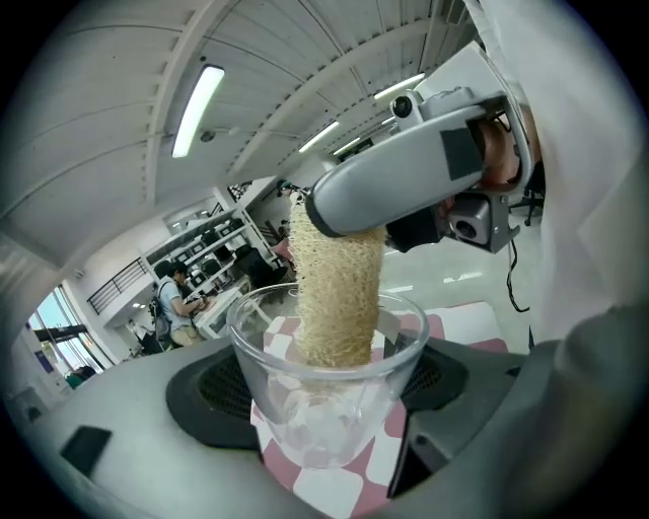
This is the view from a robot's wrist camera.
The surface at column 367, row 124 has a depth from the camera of 4.3 m.
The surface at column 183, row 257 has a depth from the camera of 1.8 m.
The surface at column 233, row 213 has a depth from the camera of 2.9 m.
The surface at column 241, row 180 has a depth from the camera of 3.4 m.
